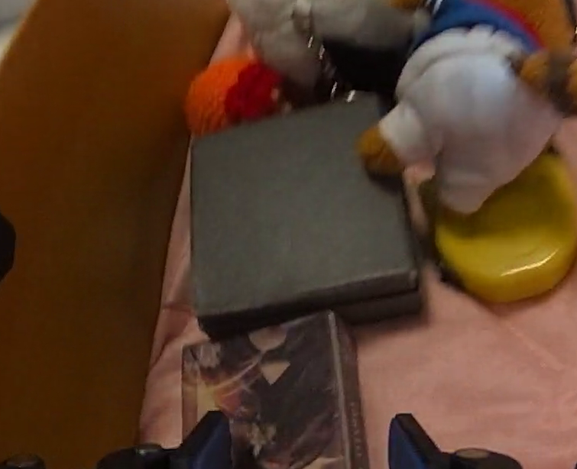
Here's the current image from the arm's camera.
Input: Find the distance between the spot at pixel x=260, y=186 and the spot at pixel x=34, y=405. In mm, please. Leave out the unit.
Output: 100
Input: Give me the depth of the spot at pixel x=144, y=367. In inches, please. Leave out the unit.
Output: 7.9
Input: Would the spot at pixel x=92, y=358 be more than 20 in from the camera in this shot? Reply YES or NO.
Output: NO
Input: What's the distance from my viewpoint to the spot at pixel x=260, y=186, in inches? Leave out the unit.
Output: 7.5
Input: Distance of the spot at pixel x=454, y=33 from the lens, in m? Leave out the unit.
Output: 0.159
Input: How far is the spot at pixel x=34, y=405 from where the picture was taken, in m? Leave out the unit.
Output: 0.143
